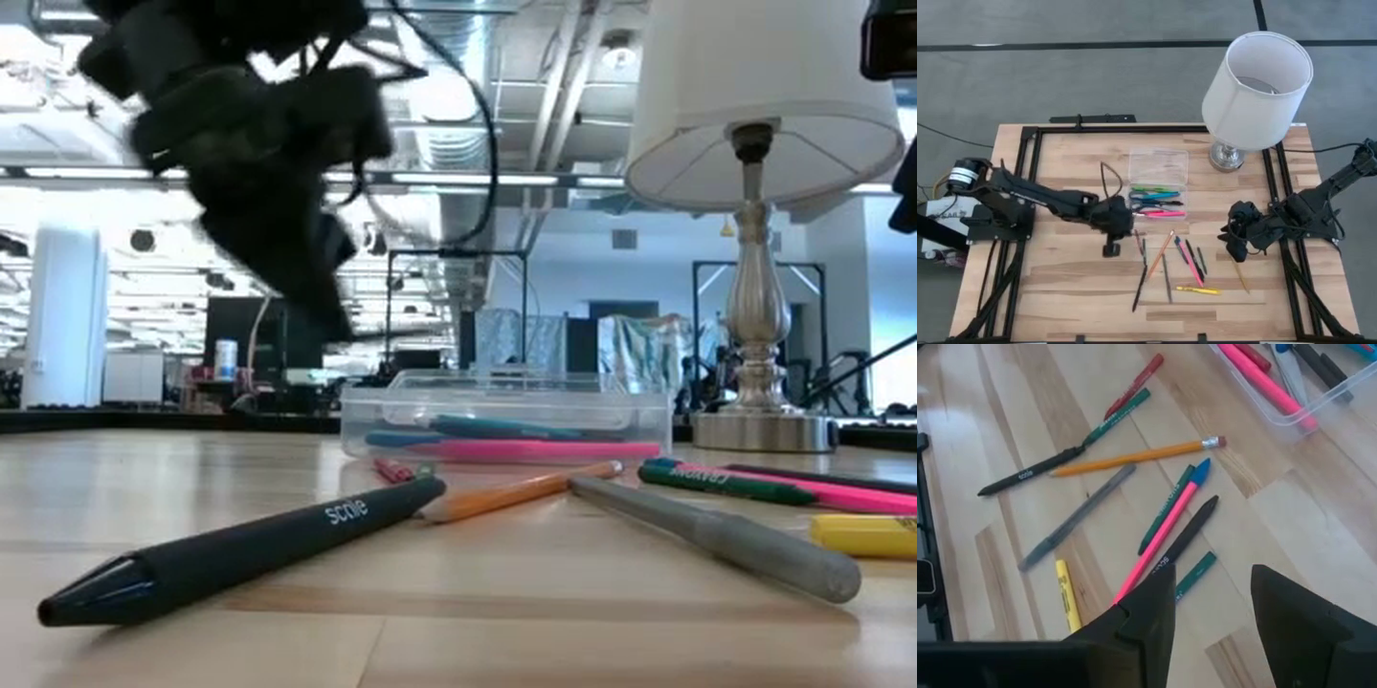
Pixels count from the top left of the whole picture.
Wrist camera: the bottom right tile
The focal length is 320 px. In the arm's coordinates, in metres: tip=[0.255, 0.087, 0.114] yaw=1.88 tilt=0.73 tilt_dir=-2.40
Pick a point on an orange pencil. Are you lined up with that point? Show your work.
Orange pencil: at (1139, 456)
Going straight down, the gripper lands at: (1263, 598)
Error right in the image ≈ -0.104 m
Error up in the image ≈ 0.131 m
Image right, in the arm's axes = (cos(yaw), sin(yaw)) = (cos(1.88), sin(1.88)) = (-0.304, 0.953)
Image up, in the arm's axes = (-sin(yaw), cos(yaw)) = (-0.953, -0.304)
Move = error right × image right + error up × image up = -0.104 × (-0.304, 0.953) + 0.131 × (-0.953, -0.304) = (-0.093, -0.139) m
Goal = tip + move = (0.255, 0.087) + (-0.093, -0.139) = (0.162, -0.052) m
Length of the move = √((-0.093)² + (-0.139)²) = 0.167 m
Lined up (within 0.02 m)? 0.167 ≥ 0.02, so no
